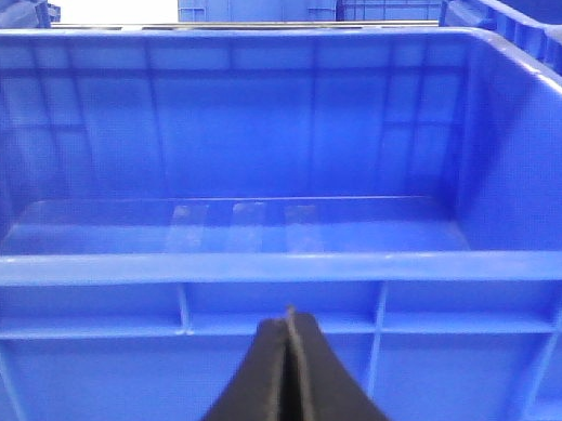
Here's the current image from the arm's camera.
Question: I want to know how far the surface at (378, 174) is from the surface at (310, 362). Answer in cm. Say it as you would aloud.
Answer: Forty centimetres.

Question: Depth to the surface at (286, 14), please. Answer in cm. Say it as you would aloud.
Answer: One hundred sixteen centimetres.

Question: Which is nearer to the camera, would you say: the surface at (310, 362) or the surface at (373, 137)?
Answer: The surface at (310, 362).

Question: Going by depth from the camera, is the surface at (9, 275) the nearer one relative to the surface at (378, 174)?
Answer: Yes.

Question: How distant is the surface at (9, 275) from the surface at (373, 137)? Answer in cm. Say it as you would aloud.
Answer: Thirty-four centimetres.

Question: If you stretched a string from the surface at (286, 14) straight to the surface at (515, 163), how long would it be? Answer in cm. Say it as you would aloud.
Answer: Ninety-one centimetres.

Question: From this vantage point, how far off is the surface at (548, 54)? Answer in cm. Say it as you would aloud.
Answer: Forty centimetres.

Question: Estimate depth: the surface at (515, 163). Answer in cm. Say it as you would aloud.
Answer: Thirty-five centimetres.

